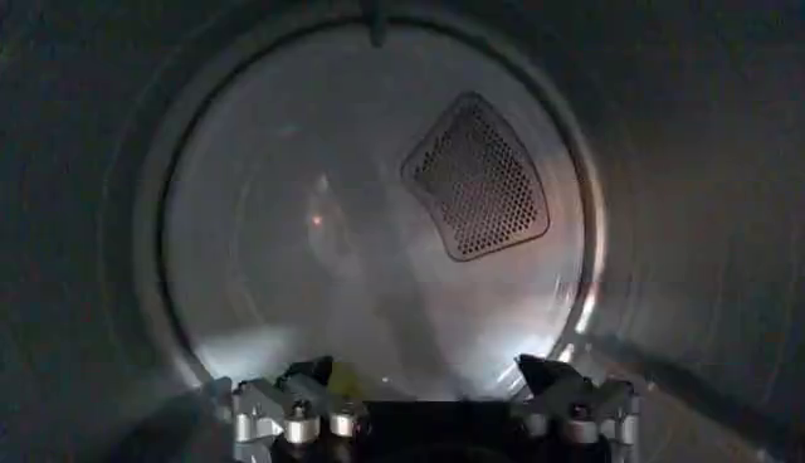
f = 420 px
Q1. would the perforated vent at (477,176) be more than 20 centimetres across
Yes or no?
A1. No.

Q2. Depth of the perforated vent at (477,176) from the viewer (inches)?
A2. 24.7 inches.

